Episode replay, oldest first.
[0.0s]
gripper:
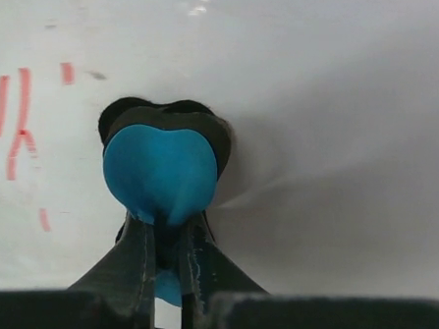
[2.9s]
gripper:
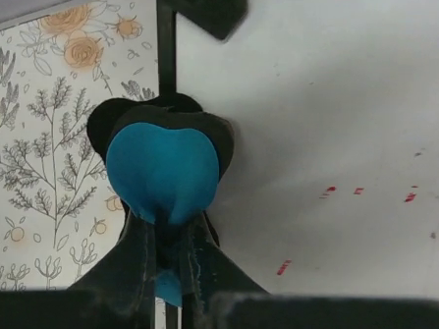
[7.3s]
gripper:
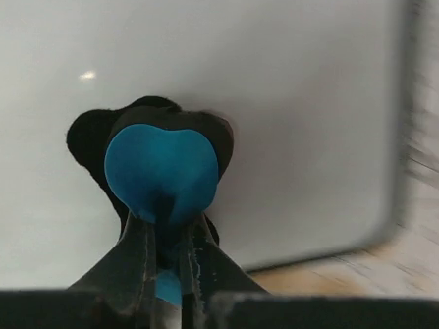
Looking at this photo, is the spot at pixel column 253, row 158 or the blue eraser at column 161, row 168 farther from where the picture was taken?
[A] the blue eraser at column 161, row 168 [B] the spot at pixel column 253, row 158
B
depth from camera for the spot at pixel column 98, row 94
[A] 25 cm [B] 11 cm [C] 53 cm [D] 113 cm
A
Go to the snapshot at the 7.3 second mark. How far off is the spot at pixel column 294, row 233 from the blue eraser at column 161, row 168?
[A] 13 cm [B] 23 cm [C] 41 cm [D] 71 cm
A
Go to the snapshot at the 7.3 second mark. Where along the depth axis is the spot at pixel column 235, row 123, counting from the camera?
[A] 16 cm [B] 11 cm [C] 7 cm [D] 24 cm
D
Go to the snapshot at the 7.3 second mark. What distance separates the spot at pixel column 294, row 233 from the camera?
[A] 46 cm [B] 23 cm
B
